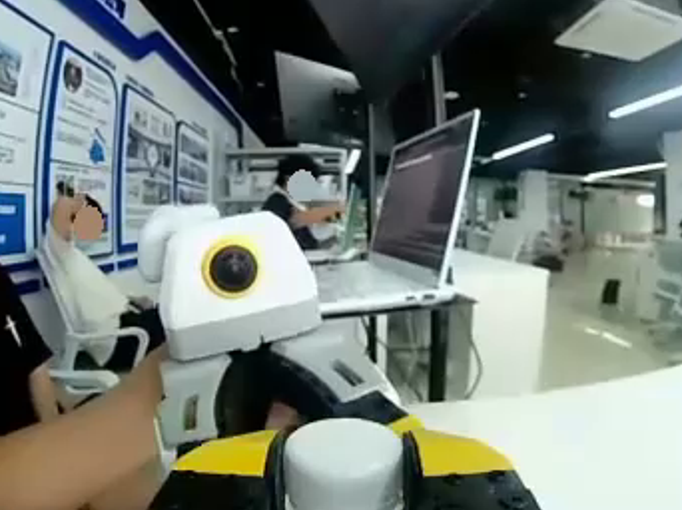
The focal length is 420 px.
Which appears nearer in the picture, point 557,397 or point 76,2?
point 557,397

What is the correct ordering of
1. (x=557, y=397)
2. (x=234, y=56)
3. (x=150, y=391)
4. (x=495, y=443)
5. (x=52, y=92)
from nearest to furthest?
(x=150, y=391) → (x=495, y=443) → (x=557, y=397) → (x=52, y=92) → (x=234, y=56)

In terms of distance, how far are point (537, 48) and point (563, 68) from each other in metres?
0.51

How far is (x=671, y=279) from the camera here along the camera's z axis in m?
2.63

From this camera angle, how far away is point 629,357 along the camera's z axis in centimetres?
255.0

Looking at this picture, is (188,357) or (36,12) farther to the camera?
(36,12)

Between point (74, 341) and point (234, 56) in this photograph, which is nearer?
point (74, 341)

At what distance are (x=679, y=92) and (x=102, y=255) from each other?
17.001ft

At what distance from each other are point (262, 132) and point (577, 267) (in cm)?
439.0

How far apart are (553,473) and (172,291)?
370 millimetres

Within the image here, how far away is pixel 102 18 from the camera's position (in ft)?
6.01

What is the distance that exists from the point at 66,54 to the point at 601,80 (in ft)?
15.31

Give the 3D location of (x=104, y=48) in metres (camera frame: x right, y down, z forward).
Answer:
(-1.354, -1.174, 1.933)

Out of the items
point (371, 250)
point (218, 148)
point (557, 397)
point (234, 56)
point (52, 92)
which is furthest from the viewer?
point (218, 148)

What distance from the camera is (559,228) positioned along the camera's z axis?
15.347ft

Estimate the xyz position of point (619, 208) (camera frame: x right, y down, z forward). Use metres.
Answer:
(3.437, -0.559, 4.392)

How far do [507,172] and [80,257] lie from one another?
4.69m

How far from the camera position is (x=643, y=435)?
0.36m

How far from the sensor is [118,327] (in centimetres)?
147.8

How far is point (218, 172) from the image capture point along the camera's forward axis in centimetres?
460.2

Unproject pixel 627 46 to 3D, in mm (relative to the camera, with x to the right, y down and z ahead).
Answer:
(2321, -1669, 2533)

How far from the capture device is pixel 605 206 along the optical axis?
4.48m

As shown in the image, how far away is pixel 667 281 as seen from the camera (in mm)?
2706
